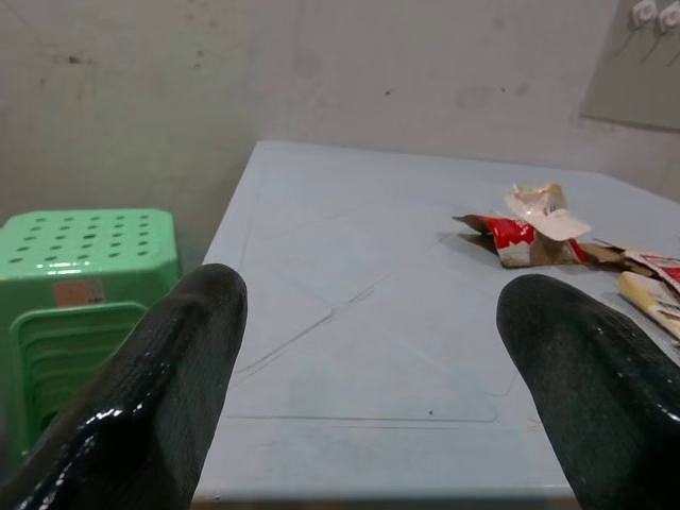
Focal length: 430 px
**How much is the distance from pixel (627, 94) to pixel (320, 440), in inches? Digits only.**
42.1

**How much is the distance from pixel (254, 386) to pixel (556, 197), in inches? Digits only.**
16.0

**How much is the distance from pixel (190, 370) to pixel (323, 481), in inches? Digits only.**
5.1

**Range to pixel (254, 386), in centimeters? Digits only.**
21.8

